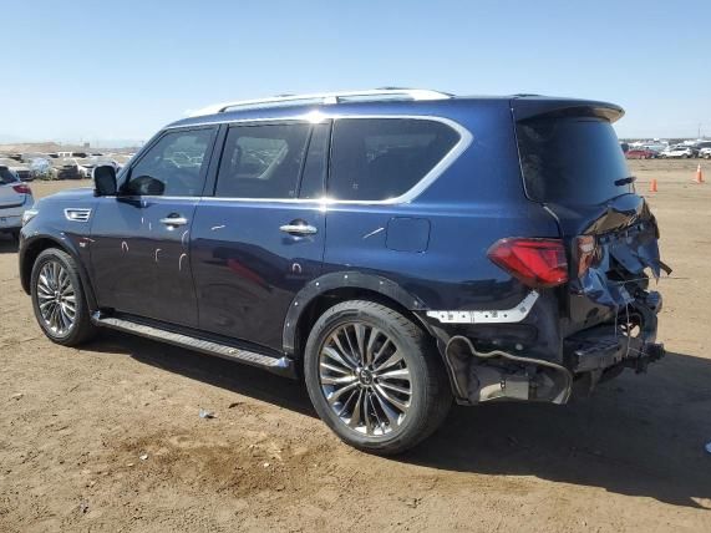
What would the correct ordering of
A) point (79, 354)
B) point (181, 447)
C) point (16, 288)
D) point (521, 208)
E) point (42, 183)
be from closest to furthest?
point (521, 208) → point (181, 447) → point (79, 354) → point (16, 288) → point (42, 183)

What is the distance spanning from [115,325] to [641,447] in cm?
378

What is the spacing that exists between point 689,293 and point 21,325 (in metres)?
7.15

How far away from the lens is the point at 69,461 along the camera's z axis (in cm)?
370

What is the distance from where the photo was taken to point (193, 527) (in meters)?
3.07

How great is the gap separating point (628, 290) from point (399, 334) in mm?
1397

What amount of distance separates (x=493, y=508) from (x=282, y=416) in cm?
159

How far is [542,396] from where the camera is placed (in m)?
3.30

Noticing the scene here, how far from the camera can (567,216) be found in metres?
3.30

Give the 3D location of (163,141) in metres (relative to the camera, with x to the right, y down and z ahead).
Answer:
(-1.46, -0.95, 5.04)

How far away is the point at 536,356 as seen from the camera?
10.7ft

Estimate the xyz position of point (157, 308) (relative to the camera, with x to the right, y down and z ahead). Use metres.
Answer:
(-1.45, 0.31, 4.87)

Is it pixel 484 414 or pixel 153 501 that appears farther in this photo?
pixel 484 414

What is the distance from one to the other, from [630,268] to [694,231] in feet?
34.7

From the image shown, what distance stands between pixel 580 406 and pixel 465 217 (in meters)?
1.91

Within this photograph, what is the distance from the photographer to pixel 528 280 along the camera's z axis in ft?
10.5

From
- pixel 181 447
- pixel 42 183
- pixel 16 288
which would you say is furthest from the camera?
pixel 42 183

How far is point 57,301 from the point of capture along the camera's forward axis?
569 cm

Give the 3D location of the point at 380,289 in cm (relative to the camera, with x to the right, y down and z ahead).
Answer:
(13, 12, 356)

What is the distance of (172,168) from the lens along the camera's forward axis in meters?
4.90

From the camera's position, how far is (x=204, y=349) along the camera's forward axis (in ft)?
14.7

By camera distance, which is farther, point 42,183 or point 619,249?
point 42,183

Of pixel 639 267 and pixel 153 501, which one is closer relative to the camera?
pixel 153 501
